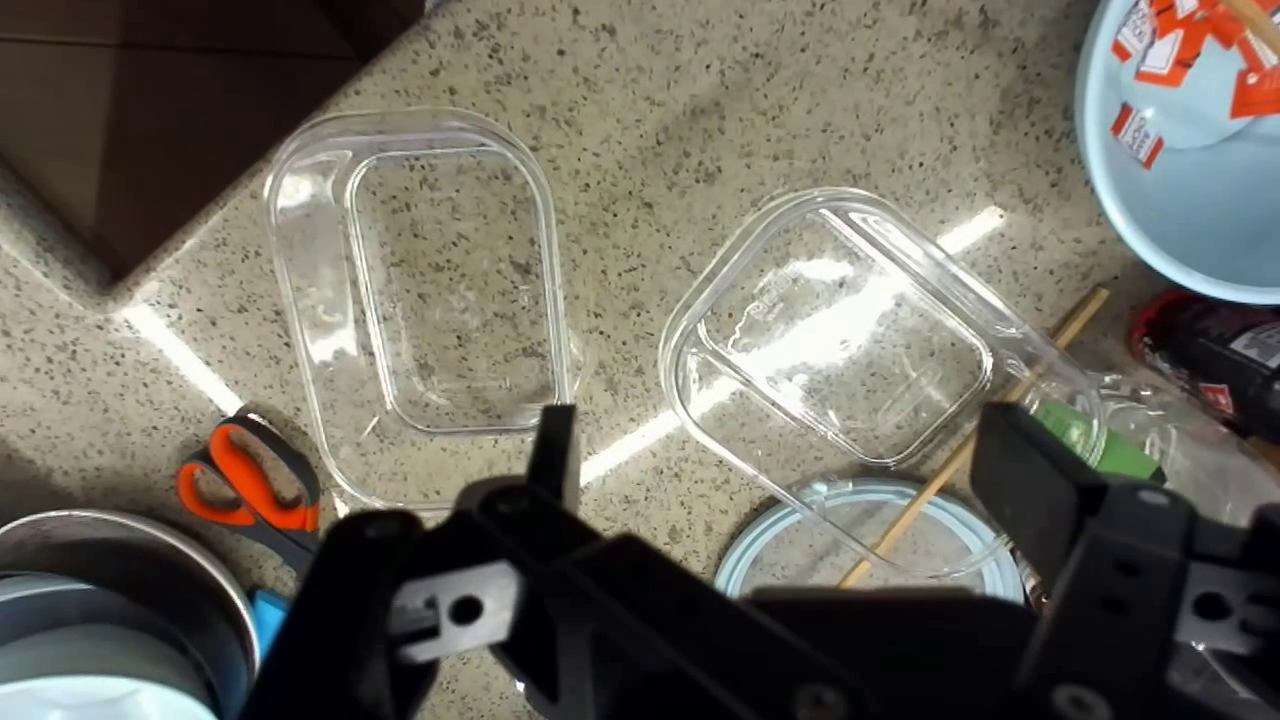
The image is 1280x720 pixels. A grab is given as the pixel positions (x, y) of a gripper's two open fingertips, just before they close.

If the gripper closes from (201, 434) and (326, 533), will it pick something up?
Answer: Yes

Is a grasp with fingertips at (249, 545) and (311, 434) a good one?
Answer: Yes

